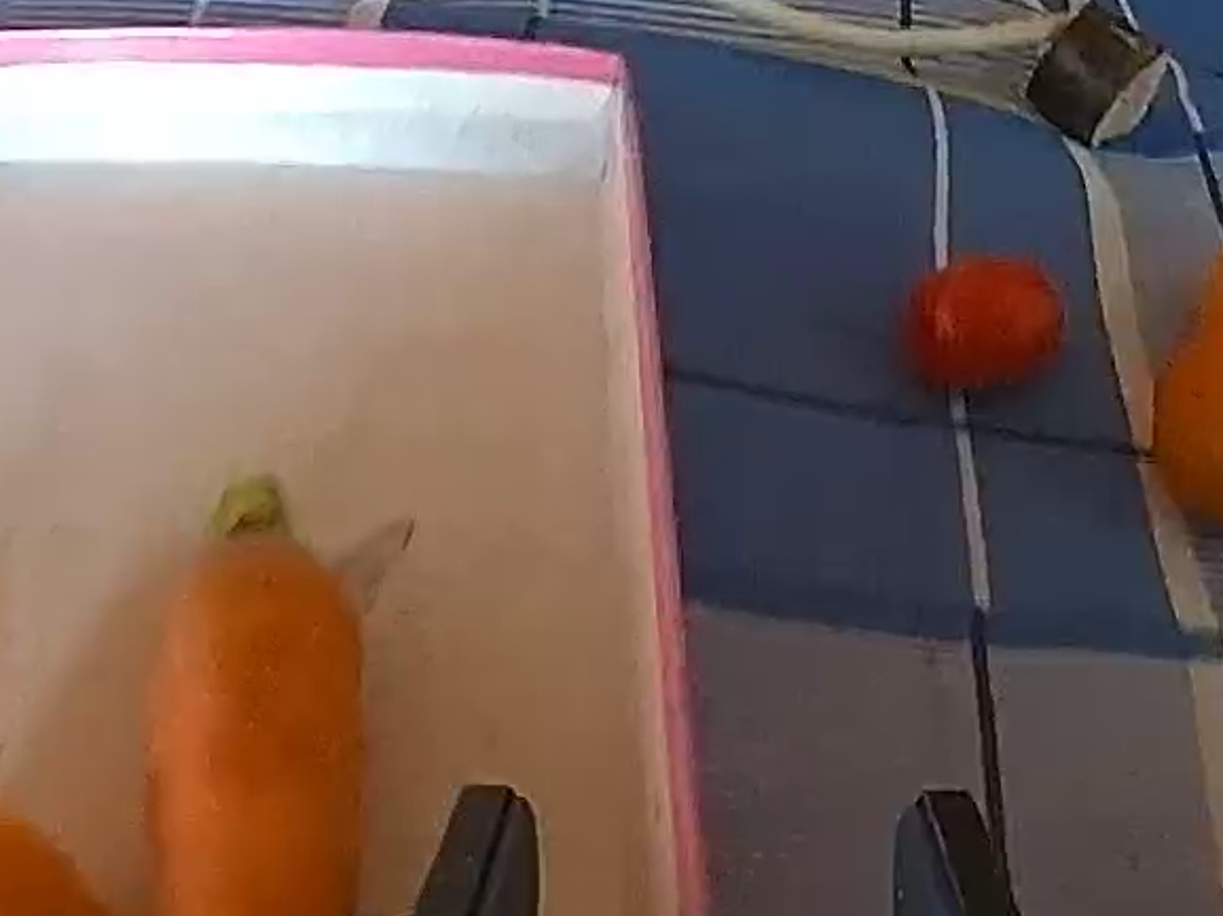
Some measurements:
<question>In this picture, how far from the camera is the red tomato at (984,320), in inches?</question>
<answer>It's 9.3in away.</answer>
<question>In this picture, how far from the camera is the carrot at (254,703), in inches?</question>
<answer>It's 5.9in away.</answer>
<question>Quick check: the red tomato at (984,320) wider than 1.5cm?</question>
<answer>yep</answer>
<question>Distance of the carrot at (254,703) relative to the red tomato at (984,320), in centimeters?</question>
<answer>Somewhere around 14.8cm.</answer>
